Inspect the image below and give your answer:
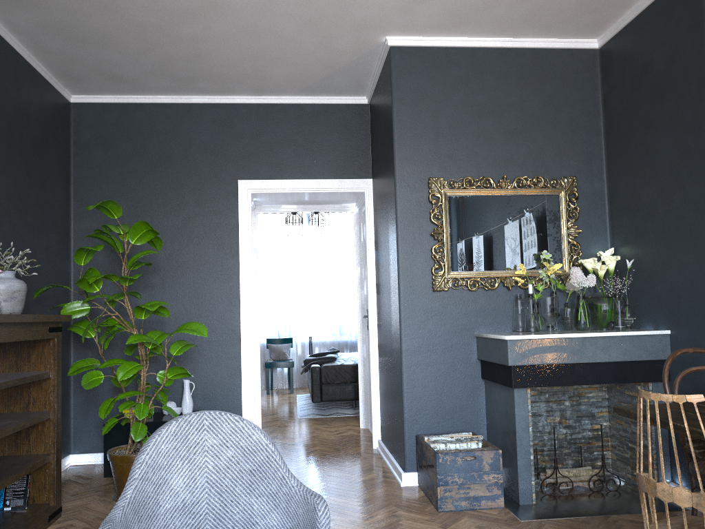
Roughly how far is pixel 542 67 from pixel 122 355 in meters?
3.90

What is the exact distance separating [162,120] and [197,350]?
1955 millimetres

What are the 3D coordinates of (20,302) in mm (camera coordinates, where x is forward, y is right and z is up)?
(3233, -1756, -147)

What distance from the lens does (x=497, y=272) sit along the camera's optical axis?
412cm

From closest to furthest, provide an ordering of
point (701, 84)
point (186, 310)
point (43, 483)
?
point (701, 84), point (43, 483), point (186, 310)

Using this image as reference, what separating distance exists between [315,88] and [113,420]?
2.99 meters

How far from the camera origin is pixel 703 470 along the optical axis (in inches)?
97.5

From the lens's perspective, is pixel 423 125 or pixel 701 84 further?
pixel 423 125

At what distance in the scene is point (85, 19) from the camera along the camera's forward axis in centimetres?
380

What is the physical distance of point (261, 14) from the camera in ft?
12.5

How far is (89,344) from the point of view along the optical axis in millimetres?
4946

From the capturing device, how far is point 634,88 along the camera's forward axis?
390cm

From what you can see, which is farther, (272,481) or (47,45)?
(47,45)

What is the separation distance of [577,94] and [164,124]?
3271 millimetres

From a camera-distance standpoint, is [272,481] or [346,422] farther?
[346,422]

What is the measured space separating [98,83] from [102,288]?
1.63 meters

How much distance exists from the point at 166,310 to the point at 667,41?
140 inches

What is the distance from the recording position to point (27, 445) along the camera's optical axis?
11.6ft

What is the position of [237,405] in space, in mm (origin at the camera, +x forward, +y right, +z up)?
(5027, -944, -1079)

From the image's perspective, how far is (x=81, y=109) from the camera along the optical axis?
5071 millimetres

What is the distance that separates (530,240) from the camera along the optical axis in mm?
4164

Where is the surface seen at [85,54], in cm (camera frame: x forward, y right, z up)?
(429, -188, 154)

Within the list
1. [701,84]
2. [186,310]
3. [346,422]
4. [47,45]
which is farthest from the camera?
[346,422]
